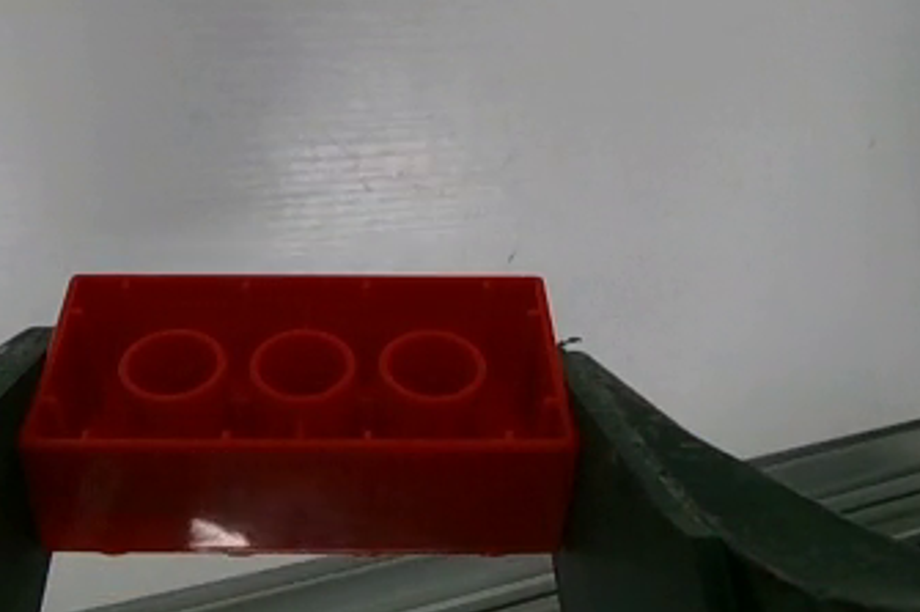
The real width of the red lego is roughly 3 centimeters.
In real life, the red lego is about 6 centimeters long.
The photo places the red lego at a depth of 13 centimeters.
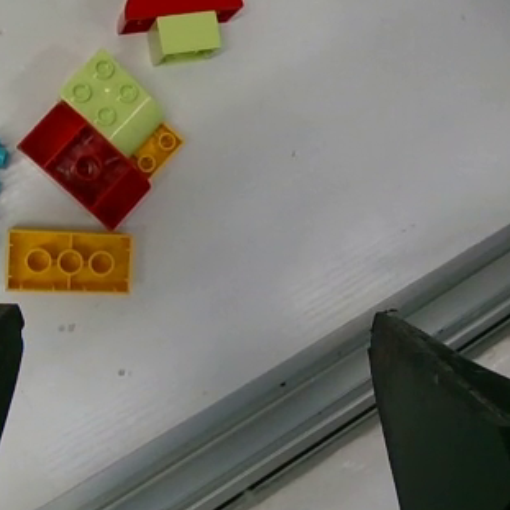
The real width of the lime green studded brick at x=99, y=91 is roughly 3 centimeters.
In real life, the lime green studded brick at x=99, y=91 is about 5 centimeters long.
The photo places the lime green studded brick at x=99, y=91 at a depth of 31 centimeters.
